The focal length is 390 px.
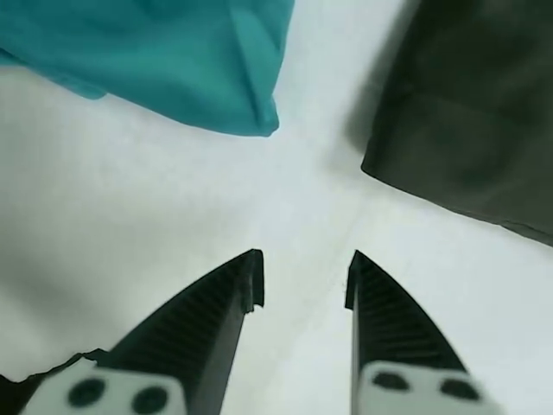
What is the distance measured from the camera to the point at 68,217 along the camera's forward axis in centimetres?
19.8

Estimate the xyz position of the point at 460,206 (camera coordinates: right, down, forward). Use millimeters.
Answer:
(70, -1, 155)

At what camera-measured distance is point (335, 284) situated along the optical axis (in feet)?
0.688

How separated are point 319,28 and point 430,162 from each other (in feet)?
0.227

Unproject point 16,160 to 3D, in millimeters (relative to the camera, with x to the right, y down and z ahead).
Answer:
(-128, -23, 186)

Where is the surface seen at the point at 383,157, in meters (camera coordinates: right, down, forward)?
(0.039, -0.020, 0.153)

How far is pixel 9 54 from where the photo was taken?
163mm

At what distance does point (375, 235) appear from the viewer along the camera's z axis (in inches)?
7.72

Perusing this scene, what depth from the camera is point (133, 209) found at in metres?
0.195

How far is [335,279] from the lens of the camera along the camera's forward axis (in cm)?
20.8

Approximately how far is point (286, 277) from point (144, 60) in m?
0.124

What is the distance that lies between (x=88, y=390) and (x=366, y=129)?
0.142m

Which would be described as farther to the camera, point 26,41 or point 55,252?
point 55,252

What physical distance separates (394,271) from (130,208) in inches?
5.46

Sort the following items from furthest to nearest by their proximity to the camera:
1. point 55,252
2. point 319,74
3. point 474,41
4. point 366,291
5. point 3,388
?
point 3,388
point 55,252
point 319,74
point 474,41
point 366,291

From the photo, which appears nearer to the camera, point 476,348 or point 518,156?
point 518,156

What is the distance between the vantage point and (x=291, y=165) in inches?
7.17

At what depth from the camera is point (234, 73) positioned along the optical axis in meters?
0.162

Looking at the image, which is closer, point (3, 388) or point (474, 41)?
point (474, 41)

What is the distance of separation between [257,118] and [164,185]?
2.27 inches

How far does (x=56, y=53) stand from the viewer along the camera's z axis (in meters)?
0.160

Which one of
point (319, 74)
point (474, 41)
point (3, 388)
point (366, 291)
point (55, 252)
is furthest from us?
point (3, 388)

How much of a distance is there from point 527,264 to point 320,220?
10.9 centimetres
